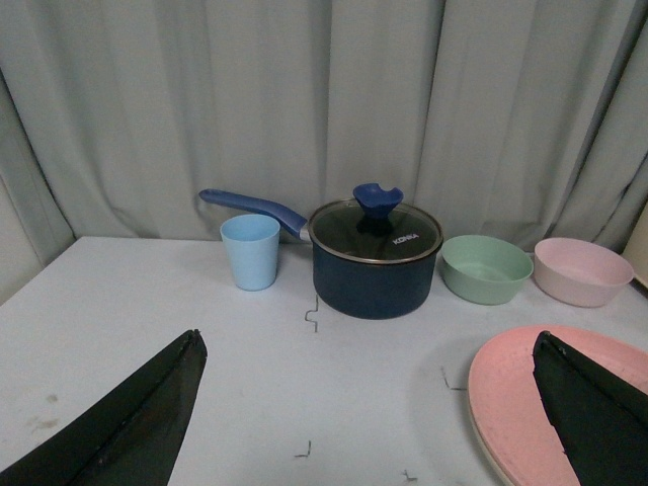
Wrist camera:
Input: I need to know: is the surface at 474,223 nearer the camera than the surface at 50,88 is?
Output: no
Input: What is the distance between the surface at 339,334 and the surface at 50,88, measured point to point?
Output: about 47.3cm
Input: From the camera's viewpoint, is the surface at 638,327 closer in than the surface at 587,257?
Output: yes
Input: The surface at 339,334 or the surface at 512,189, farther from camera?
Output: the surface at 512,189
